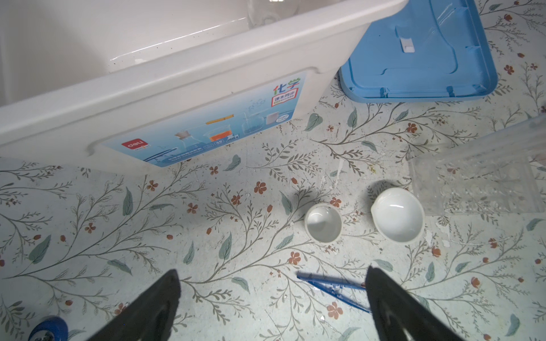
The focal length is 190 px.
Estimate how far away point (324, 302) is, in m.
0.236
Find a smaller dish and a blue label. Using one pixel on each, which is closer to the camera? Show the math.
Smaller dish: pixel (397, 209), depth ≈ 25.2 cm
Blue label: pixel (167, 142), depth ≈ 19.1 cm
Depths: 19.1 < 25.2
Closer to the camera: blue label
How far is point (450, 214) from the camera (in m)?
0.266
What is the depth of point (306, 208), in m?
0.261
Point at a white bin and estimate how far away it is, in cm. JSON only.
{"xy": [76, 100], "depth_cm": 9.6}
